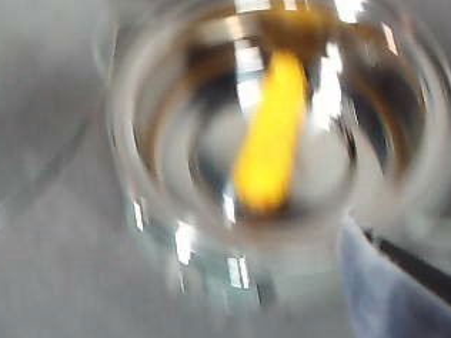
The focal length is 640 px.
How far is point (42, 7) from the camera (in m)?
0.682
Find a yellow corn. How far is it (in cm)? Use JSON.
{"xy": [271, 134], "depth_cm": 49.2}
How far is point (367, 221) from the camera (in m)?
0.400
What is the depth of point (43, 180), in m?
0.586
